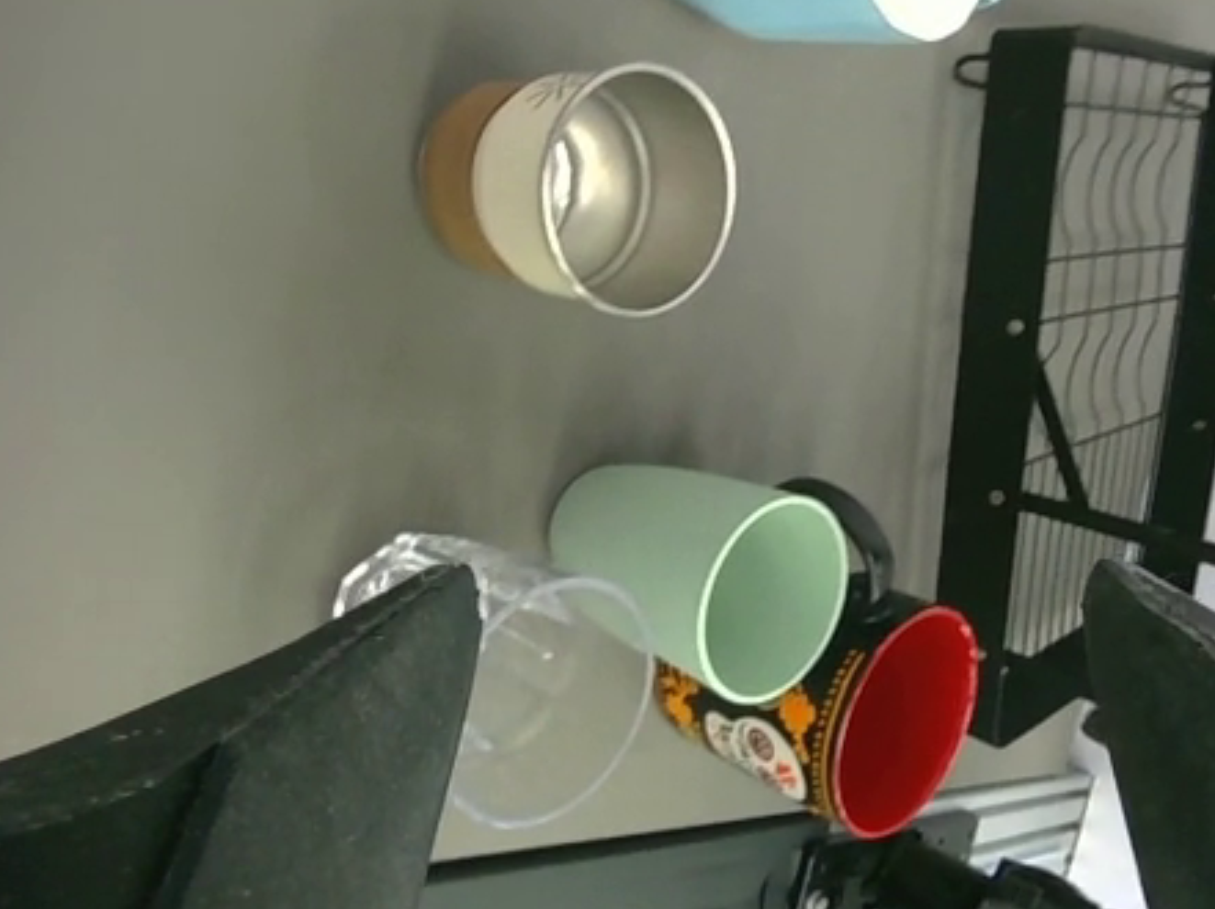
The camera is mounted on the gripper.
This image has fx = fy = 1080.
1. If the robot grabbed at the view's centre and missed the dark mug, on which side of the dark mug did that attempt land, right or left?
left
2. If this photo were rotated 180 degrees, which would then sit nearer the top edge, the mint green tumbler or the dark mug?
the dark mug
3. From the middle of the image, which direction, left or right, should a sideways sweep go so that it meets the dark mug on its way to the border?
right
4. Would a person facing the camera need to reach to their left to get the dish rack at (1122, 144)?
yes
